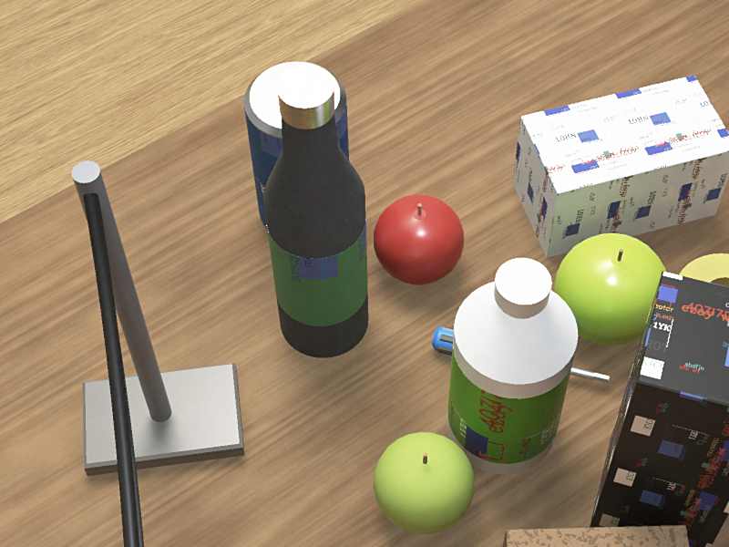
(1) Okay, how far behind the point at <668, 443> does the point at <444, 263> sit? (in cm)
Solution: 19.1
(2) How far does the bottle seen at <316, 222> lie from the point of view of this shot? (in cm)
Solution: 73.3
(3) I'd like the distance from the camera to the box seen at <621, 164>. (in cm)
Solution: 84.6
(4) What distance is there between the point at <668, 443> and the point at <549, 257>? (in cm)
Solution: 25.7
